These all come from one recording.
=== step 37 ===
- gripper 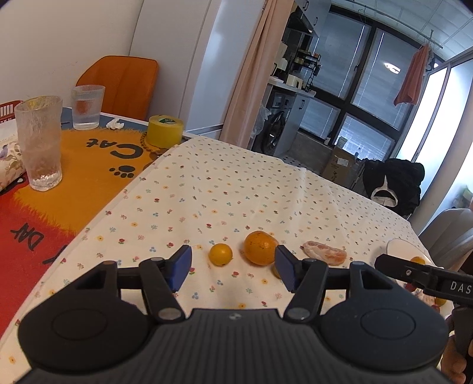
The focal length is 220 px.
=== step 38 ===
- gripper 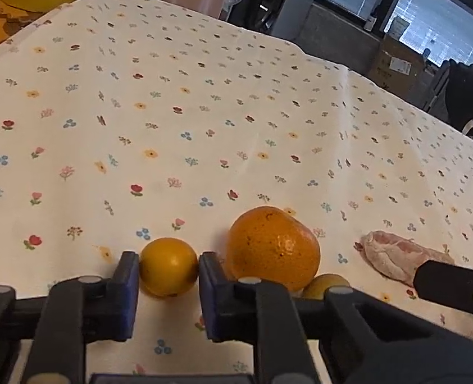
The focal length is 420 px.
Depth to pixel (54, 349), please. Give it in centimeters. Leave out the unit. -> 6.8
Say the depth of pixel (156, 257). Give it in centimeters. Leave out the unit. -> 16.5
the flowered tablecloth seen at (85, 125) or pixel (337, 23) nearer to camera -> flowered tablecloth seen at (85, 125)
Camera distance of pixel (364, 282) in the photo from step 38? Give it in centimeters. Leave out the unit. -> 23.1
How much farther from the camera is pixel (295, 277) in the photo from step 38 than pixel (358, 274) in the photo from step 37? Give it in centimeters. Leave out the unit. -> 10.4
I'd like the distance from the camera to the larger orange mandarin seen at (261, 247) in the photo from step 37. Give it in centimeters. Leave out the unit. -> 24.3
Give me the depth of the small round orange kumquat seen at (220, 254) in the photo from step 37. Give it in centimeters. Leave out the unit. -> 23.4
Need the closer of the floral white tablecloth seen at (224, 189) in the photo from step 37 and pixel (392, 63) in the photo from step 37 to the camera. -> floral white tablecloth seen at (224, 189) in the photo from step 37
